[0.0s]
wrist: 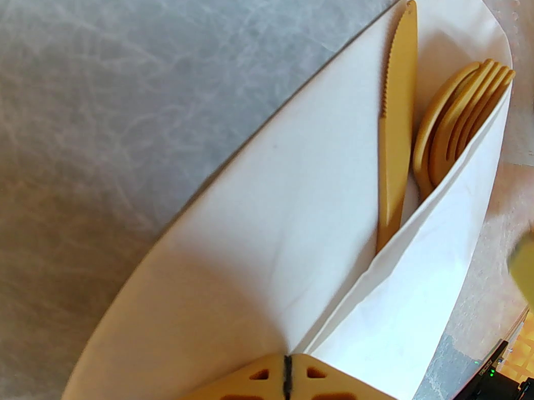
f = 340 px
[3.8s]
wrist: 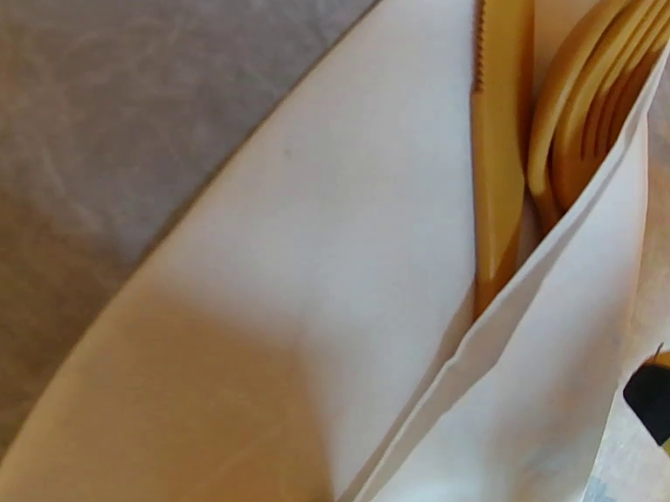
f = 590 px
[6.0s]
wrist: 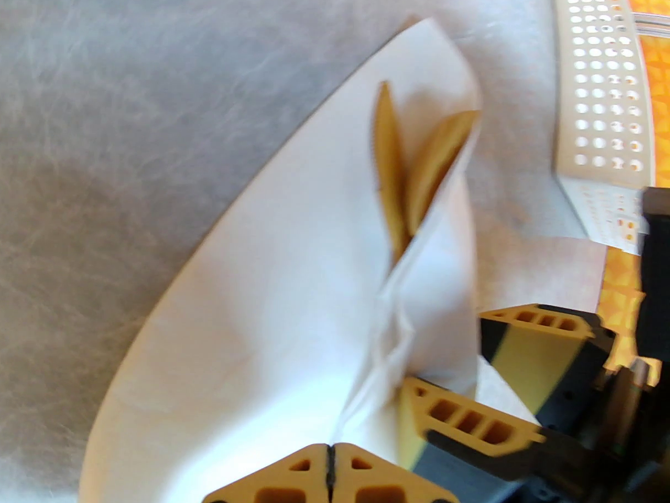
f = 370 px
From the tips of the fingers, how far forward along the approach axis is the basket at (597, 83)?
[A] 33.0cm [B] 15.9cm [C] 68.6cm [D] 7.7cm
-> [B] 15.9cm
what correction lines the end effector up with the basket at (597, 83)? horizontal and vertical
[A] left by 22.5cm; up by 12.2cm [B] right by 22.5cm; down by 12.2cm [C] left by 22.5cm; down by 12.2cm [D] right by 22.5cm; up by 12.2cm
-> [D] right by 22.5cm; up by 12.2cm
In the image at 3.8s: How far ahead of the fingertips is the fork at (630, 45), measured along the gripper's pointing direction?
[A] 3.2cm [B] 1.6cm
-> [A] 3.2cm
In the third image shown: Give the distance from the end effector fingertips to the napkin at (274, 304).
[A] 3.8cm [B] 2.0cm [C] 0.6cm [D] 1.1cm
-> [A] 3.8cm
